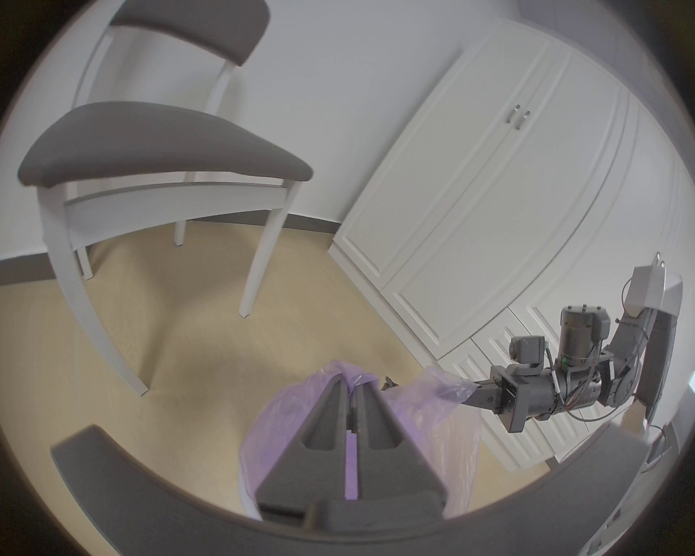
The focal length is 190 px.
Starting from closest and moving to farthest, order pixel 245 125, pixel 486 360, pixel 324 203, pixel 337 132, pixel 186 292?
pixel 186 292
pixel 245 125
pixel 486 360
pixel 337 132
pixel 324 203

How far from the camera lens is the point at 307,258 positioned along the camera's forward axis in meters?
0.92

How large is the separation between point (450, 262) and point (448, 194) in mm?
269

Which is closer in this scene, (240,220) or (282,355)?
(282,355)

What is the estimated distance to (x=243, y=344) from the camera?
442 millimetres

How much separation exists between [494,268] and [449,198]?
1.027 ft

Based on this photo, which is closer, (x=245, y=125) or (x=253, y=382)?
(x=253, y=382)

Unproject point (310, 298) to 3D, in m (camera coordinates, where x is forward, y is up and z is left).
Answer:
(0.727, -0.074, 0.143)

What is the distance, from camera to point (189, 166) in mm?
112

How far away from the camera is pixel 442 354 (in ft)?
2.31

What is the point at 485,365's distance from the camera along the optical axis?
0.59 meters

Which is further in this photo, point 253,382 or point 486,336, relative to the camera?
point 486,336

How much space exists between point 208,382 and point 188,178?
0.55 m

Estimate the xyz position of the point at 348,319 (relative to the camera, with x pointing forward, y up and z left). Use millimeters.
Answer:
(758, -164, -6)

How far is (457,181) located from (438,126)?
27.0cm

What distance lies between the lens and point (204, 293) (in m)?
0.47

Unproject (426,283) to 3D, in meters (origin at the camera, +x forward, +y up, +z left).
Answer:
(0.735, -0.017, -0.322)

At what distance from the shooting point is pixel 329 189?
3.309 ft

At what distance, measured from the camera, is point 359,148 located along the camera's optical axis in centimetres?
90.3

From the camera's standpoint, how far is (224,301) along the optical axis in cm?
49.7

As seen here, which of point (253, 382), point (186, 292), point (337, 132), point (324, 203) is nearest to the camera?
point (253, 382)

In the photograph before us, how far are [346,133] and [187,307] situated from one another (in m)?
0.98

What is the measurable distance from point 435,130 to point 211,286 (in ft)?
3.39
